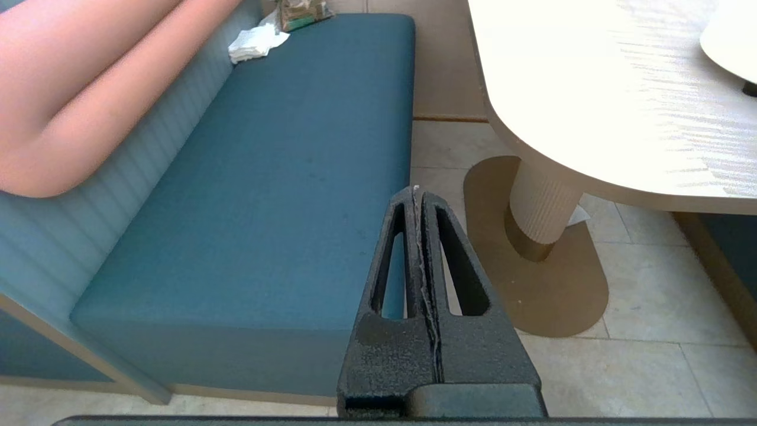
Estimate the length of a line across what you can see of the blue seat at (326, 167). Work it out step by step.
Actual size: about 115.6 cm
Endpoints: (181, 383), (413, 39)
Apparent size = sqrt((413 - 181)^2 + (383 - 39)^2) = 415 px
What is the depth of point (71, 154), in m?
0.54
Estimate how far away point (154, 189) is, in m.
0.79
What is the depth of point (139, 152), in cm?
75.4
